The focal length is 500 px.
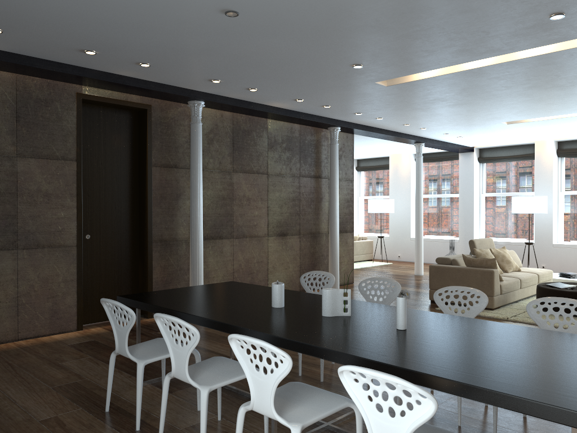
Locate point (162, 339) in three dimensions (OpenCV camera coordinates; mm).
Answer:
(-943, 922, 3743)

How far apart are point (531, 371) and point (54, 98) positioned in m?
5.51

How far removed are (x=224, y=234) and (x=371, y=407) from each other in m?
5.67

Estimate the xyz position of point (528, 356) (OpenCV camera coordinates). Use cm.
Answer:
(113, 66, 236)

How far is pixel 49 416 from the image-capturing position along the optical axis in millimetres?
3451

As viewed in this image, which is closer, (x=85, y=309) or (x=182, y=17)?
(x=182, y=17)

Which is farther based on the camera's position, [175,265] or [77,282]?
[175,265]

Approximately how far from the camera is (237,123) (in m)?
7.61

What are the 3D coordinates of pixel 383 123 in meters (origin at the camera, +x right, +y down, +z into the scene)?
(1.72, -1.68, 9.07)

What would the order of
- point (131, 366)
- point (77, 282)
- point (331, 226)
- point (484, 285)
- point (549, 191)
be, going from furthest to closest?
point (549, 191) → point (331, 226) → point (484, 285) → point (77, 282) → point (131, 366)

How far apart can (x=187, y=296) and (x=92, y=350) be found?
1.75 meters

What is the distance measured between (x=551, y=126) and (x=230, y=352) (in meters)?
7.73

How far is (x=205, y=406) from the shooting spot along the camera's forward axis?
108 inches

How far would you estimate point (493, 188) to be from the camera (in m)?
12.6

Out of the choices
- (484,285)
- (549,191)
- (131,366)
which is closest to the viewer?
(131,366)

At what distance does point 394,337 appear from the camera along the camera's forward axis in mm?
2709

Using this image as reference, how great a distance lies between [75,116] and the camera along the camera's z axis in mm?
5861

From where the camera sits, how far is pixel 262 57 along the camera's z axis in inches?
202

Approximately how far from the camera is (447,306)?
384cm

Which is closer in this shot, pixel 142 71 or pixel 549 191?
pixel 142 71

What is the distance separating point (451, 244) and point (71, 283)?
32.2 ft

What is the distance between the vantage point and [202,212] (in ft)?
22.4

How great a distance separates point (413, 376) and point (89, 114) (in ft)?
17.8
